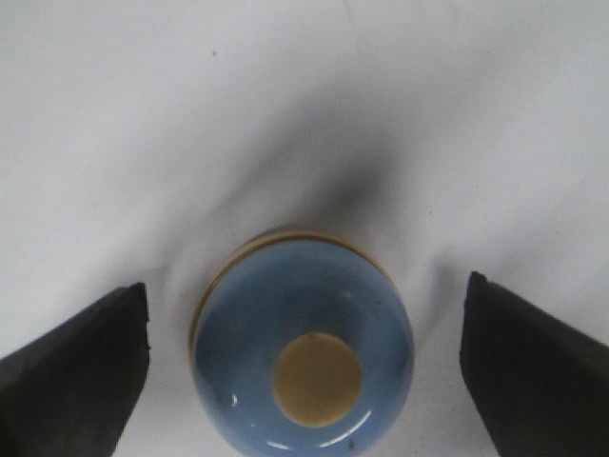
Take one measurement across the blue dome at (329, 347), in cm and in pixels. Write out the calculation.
Physical span ≈ 5.5 cm
Edges: (193, 347), (412, 347)
Span in the image = 412 - 193 = 219 px
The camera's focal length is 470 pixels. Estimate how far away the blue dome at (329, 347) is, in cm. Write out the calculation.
Depth = focal length · physical span / span in the image = 470 · 5.5 / 219 = 11.8 cm
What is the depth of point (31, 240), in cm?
13.7
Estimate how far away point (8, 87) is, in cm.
13.8
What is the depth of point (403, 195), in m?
0.147
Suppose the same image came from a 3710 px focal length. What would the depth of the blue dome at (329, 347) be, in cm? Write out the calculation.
Depth = focal length · physical span / span in the image = 3710 · 5.5 / 219 = 93.2 cm
